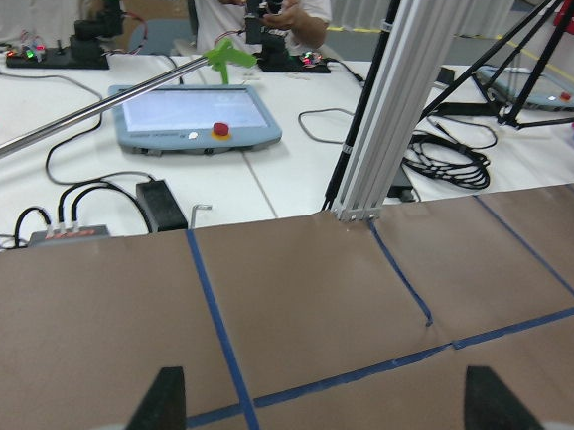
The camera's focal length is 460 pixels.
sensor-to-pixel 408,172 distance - 92.4 cm
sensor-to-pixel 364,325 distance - 52.1 cm
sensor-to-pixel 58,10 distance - 115.6 cm
